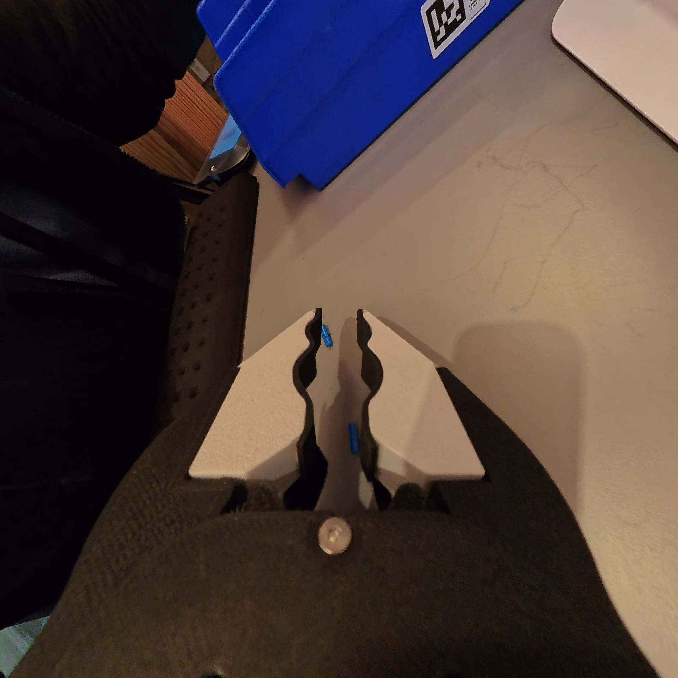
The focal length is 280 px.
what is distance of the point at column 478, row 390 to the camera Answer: about 131 mm
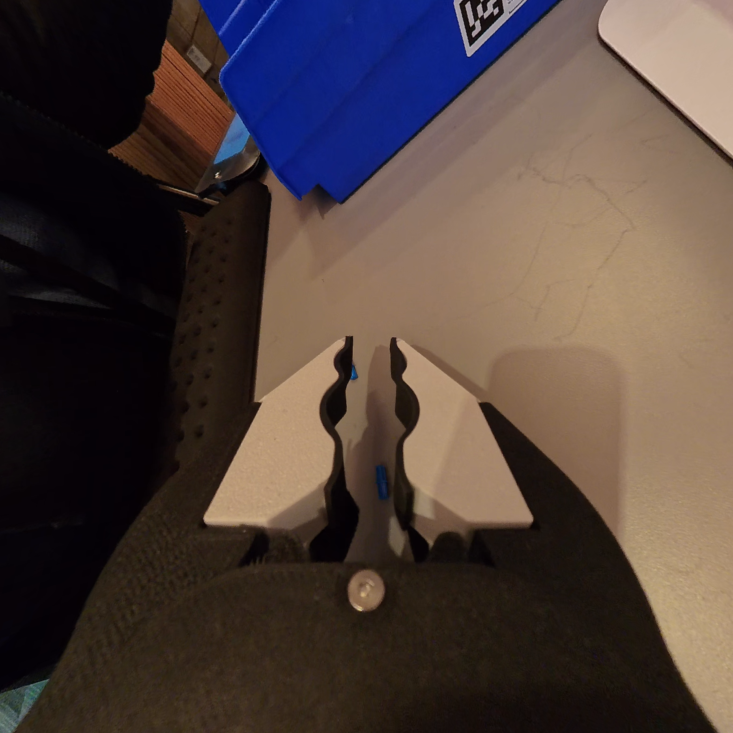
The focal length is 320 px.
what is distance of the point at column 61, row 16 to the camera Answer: about 264 mm
